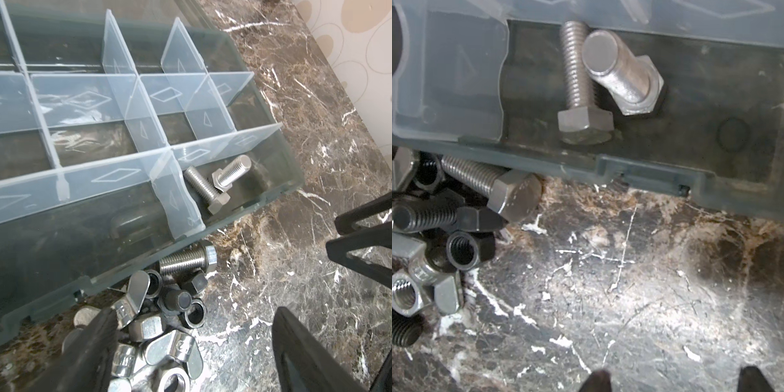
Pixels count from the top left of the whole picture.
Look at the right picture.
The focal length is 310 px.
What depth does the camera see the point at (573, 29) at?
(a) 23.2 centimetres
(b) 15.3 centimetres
(b) 15.3 centimetres
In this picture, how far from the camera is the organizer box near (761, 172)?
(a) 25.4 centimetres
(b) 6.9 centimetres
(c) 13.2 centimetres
(c) 13.2 centimetres
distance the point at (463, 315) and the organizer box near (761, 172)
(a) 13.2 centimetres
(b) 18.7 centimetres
(b) 18.7 centimetres
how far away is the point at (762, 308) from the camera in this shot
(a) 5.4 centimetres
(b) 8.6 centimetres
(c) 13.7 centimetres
(c) 13.7 centimetres
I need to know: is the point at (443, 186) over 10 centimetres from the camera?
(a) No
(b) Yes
(b) Yes
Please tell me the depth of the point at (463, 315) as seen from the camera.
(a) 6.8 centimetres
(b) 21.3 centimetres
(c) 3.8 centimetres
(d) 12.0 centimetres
(b) 21.3 centimetres
